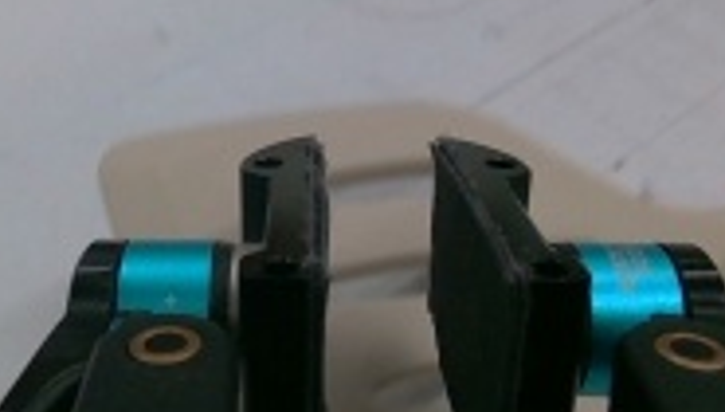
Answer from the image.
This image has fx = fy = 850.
nearer to lens (the point at (x=550, y=37) / the point at (x=499, y=304))	The point at (x=499, y=304).
depth of the point at (x=546, y=198)	18.0 cm.
the point at (x=72, y=351) distance from lens	7.8 cm.
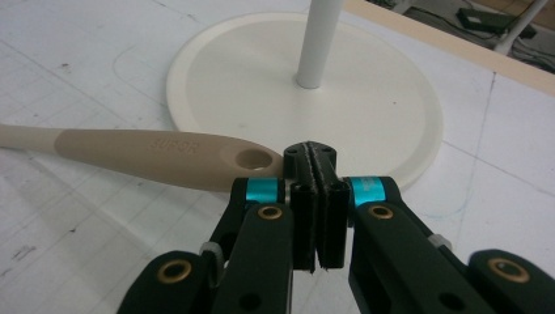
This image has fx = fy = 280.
nearer to lens (the point at (x=309, y=110) / the point at (x=386, y=215))	The point at (x=386, y=215).
depth of the point at (x=178, y=62)	21.3 cm.
the point at (x=320, y=198) distance from lens	8.0 cm.
